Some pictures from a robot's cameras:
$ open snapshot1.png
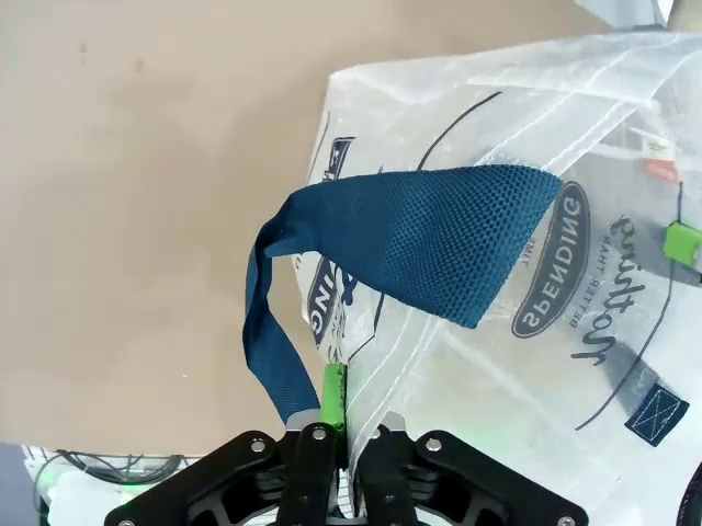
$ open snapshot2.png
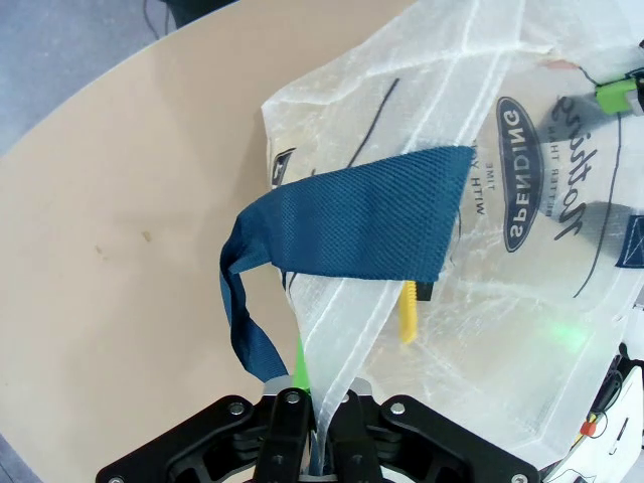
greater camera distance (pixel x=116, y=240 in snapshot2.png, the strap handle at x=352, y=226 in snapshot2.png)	pixel x=116, y=240 in snapshot2.png
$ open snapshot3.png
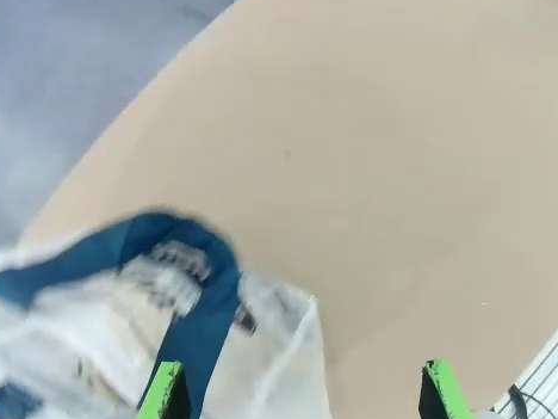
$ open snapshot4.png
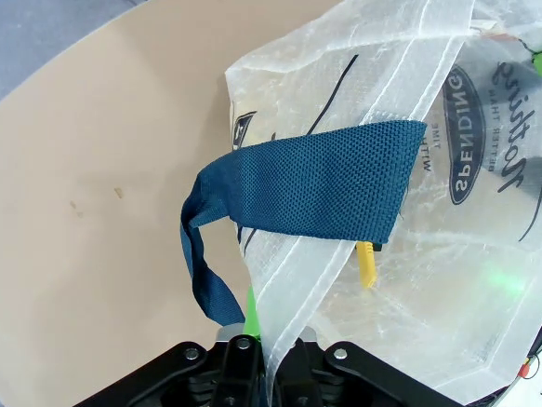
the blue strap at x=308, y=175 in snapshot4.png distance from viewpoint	3.8 inches
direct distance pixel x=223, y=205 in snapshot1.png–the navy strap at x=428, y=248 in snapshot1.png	11.3 inches
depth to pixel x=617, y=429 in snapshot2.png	25.7 inches
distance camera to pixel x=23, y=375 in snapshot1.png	11.8 inches
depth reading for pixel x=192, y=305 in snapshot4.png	15.3 inches
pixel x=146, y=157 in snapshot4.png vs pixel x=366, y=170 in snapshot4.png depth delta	11.2 inches
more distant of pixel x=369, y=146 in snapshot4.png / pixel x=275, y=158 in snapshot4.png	pixel x=275, y=158 in snapshot4.png
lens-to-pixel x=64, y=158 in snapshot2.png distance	12.6 inches
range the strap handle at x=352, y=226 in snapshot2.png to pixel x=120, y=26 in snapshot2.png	50.1 inches
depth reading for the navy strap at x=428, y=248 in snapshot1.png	3.6 inches
